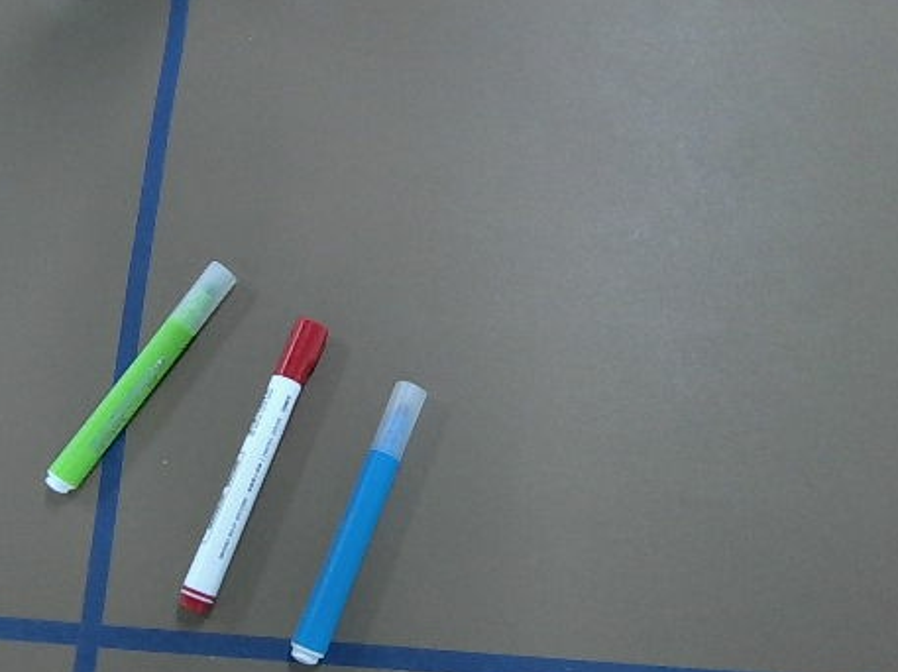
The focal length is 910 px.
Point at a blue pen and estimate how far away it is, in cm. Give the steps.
Position in the image: (344, 560)
Opposite edges: (303, 661), (414, 386)
Size in the image = √((414 - 303)² + (661 - 386)²) = 297 px
Real size ≈ 13.2 cm
Distance from the camera = focal length · real size / size in the image = 910 · 13.2 / 297 = 40.4 cm
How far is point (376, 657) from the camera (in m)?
0.400
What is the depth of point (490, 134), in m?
0.465
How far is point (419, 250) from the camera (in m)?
0.451
